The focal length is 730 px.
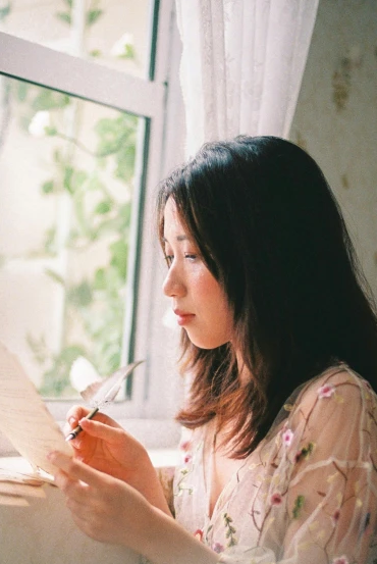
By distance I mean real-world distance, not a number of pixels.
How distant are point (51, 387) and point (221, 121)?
24.3 inches

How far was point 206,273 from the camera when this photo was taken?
3.39 ft

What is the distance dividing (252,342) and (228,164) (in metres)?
0.25

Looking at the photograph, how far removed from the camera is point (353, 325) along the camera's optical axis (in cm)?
104

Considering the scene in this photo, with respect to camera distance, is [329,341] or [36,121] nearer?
[329,341]

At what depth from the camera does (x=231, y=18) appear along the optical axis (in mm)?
1442

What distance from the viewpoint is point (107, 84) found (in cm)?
152

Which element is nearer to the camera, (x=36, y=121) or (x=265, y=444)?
(x=265, y=444)

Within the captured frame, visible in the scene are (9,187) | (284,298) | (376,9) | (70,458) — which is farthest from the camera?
(376,9)

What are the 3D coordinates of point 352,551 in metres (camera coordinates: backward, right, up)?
(-0.84, 0.19, -0.31)

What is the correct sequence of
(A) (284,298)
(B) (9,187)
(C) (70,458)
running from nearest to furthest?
(C) (70,458) → (A) (284,298) → (B) (9,187)

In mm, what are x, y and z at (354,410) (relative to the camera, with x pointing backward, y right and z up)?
(-898, 205, -159)

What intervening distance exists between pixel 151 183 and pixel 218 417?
2.06 feet

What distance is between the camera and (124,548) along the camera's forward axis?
107cm

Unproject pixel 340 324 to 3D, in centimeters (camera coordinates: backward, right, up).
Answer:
(-104, 22, -6)

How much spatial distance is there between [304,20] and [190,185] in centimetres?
71

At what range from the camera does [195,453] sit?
1.20m

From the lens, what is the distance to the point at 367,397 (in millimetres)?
920

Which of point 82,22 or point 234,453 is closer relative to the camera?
point 234,453

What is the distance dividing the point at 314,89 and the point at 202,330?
959 millimetres

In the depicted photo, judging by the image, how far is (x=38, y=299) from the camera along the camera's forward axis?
1432 millimetres

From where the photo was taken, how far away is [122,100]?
1.55 meters

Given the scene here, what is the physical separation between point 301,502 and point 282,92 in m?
0.92
